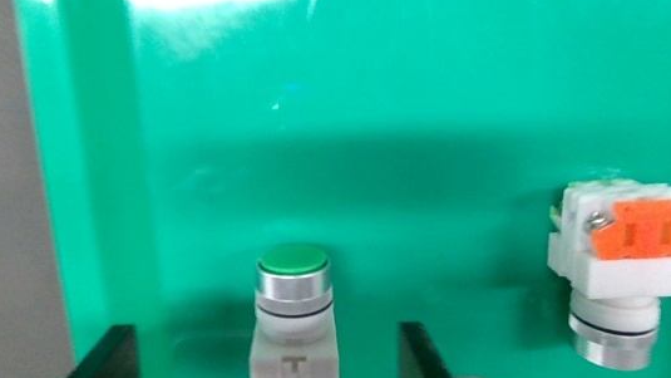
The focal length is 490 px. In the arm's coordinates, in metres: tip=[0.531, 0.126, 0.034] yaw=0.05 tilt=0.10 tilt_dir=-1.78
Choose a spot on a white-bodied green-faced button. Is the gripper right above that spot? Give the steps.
White-bodied green-faced button: pixel (294, 352)
Spot straight below the gripper: (269, 358)
Gap right in the image ≈ 0.009 m
Gap up in the image ≈ 0.003 m
Image right, in the arm's axes = (cos(yaw), sin(yaw)) = (cos(0.05), sin(0.05)) = (0.999, 0.050)
Image up, in the arm's axes = (-sin(yaw), cos(yaw)) = (-0.050, 0.999)
Move = gap right · image right + gap up · image up = 0.009 · (0.999, 0.050) + 0.003 · (-0.050, 0.999) = (0.009, 0.003) m
Target = tip + move = (0.531, 0.126) + (0.009, 0.003) = (0.540, 0.129) m
Distance to move = √(0.009² + 0.003²) = 0.009 m
Lined up (within 0.02 m)? 0.009 < 0.02, so yes
